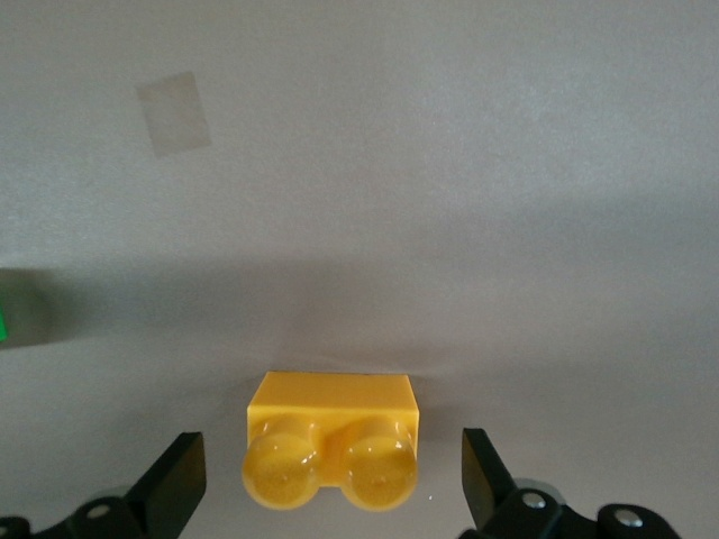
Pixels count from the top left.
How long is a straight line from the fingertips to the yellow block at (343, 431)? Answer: 0.010 m
